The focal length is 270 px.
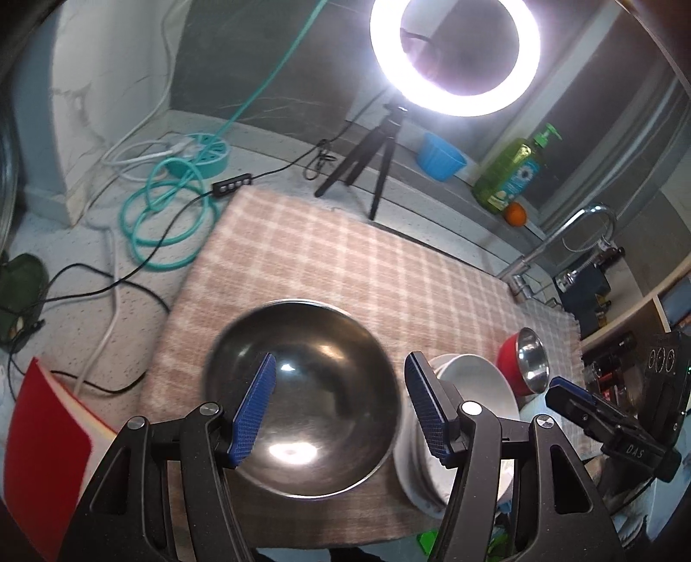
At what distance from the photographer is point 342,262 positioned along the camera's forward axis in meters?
0.34

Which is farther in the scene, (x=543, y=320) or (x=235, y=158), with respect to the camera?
(x=543, y=320)

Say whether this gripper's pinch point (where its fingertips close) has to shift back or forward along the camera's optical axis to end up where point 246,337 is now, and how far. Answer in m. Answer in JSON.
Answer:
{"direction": "forward", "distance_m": 0.051}

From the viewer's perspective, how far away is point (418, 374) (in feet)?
0.32

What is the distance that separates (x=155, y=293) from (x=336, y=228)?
0.25 metres

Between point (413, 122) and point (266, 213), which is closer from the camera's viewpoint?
point (266, 213)

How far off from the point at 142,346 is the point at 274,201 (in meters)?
0.25

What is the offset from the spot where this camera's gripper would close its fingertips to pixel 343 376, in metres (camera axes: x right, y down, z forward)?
(0.002, 0.036, 0.075)

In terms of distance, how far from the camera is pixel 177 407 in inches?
6.85

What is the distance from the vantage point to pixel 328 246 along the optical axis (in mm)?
340

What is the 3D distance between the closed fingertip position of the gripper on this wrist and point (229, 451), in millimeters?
78

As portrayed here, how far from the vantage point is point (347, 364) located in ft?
0.68

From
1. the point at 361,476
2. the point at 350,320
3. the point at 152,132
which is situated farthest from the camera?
the point at 152,132

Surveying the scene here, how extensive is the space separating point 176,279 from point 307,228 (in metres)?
0.18

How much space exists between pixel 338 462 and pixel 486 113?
0.47m

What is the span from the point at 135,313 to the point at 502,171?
0.71 meters

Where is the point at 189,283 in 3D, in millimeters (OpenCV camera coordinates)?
(-149, -4, 232)

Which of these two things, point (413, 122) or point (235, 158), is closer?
point (235, 158)

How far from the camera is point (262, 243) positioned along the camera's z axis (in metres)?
0.30

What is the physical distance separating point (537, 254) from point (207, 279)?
575mm

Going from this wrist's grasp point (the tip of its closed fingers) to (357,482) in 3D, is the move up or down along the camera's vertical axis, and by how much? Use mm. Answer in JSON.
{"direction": "down", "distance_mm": 93}

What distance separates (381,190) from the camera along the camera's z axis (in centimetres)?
42.3

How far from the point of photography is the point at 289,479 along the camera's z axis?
0.14 meters

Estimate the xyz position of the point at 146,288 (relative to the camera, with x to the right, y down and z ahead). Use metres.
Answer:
(-0.215, 0.001, 0.235)

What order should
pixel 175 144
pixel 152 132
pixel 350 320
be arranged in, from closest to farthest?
pixel 350 320 < pixel 175 144 < pixel 152 132

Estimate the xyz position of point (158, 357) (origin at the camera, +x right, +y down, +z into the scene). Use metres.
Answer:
(-0.158, 0.060, 0.185)

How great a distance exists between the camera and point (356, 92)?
36.5cm
